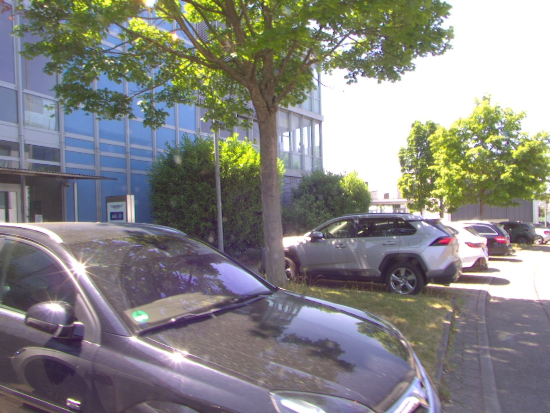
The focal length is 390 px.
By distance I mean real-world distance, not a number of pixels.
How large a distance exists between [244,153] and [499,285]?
797cm

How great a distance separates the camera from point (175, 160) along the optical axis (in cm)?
1220

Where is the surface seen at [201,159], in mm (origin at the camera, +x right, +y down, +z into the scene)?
(-2258, -1362, 11710)

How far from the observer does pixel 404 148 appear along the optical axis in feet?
94.7

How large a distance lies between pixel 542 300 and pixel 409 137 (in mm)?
22346

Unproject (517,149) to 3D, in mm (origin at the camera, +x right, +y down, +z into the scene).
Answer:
(13090, -2973, 21439)

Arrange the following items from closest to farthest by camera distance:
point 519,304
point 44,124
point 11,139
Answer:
point 519,304 → point 11,139 → point 44,124

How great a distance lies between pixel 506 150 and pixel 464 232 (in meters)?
14.6

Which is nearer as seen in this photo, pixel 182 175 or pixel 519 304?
pixel 519 304

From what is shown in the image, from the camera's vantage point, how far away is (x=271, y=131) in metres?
6.02

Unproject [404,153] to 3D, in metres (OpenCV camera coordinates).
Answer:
(9.43, -3.70, 28.75)

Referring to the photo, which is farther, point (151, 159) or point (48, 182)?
point (151, 159)

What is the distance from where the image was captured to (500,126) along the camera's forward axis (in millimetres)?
22607

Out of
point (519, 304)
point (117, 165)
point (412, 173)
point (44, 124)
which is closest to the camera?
point (519, 304)

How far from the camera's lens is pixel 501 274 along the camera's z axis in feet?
37.9

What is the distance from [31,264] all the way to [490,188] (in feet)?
78.2

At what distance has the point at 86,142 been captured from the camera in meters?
12.2

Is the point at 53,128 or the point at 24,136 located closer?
the point at 24,136

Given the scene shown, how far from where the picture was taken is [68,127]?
11740 millimetres

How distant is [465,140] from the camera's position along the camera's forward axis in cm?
2278

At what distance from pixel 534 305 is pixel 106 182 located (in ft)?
39.8

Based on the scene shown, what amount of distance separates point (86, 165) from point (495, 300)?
38.4ft

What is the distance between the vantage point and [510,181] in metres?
21.1
